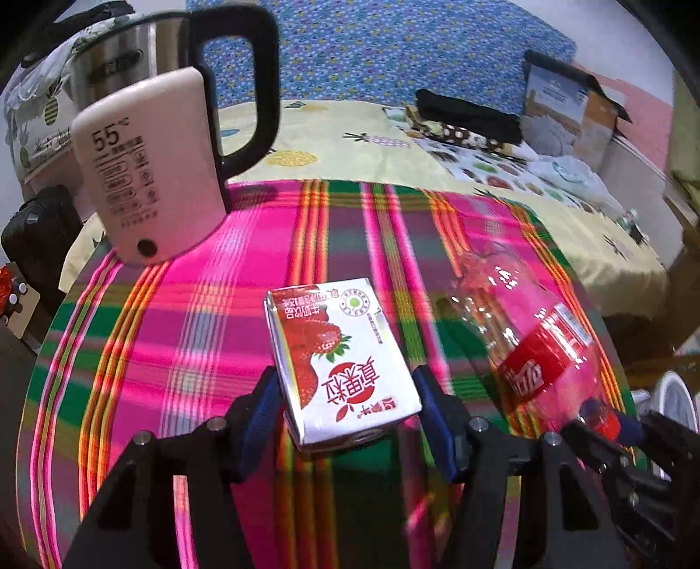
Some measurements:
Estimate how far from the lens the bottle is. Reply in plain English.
Around 11.5 cm.
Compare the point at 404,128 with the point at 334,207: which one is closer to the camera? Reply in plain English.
Pretty sure it's the point at 334,207.
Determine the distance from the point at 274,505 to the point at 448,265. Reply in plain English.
Best guess: 21.6 cm.
